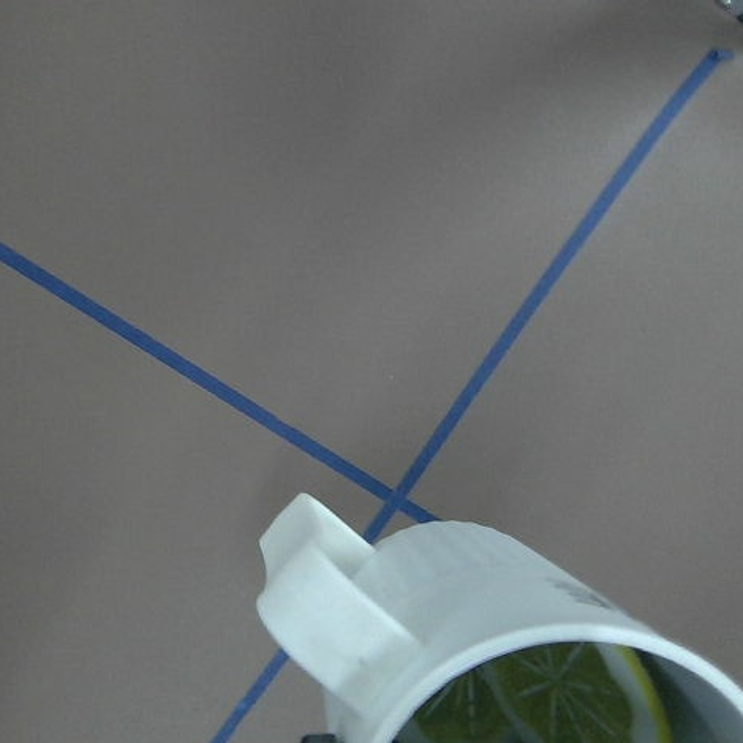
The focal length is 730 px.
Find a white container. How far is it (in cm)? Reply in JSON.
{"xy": [386, 620], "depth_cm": 13.9}
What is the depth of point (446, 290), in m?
0.472
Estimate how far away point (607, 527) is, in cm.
51.1
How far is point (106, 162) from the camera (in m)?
0.445
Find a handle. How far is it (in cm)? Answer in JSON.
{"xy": [323, 620], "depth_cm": 14.3}
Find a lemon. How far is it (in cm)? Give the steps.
Position in the image: (576, 699)
Opposite edges: (498, 700), (660, 700)
Apparent size = 660 - 498 = 162 px
Actual size: about 3.2 cm
Depth = focal length * actual size / apparent size = 730 * 3.2 / 162 = 14.4 cm
